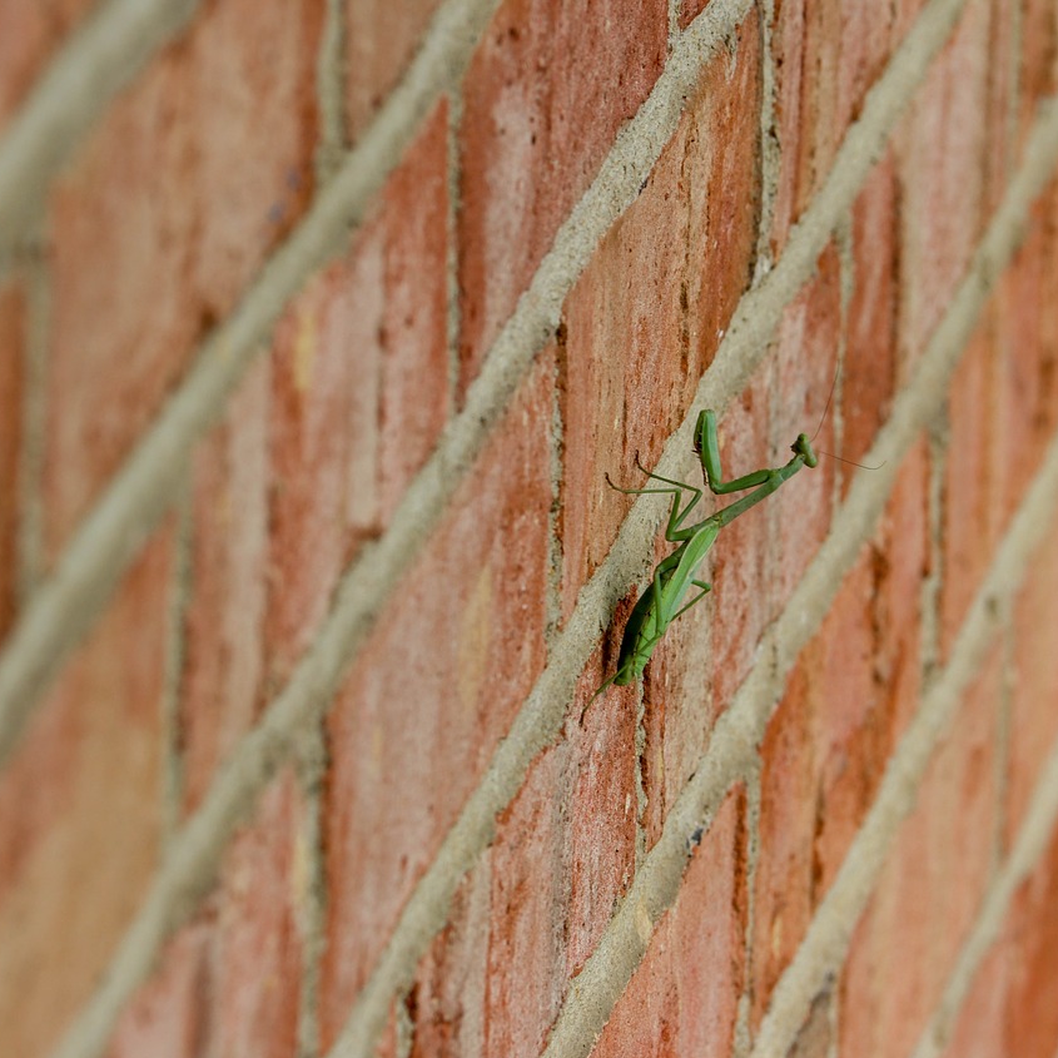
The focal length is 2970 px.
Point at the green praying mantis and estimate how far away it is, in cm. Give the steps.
Location: (691, 541)
Endpoints: (595, 698), (820, 418)
Size in the image = √((820 − 595)² + (698 − 418)²) = 359 px
Real size ≈ 7.9 cm
Distance from the camera = focal length × real size / size in the image = 2970 × 7.9 / 359 = 65.4 cm
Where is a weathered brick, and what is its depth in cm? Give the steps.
Location: (435, 693)
Endpoints: (324, 1039), (551, 371)
Size in the image = √((551 − 324)² + (1039 − 371)²) = 706 px
Real size ≈ 13.7 cm
Distance from the camera = focal length × real size / size in the image = 2970 × 13.7 / 706 = 57.6 cm
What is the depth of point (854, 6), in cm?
70.6
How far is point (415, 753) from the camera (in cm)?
57.4
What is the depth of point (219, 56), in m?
0.499
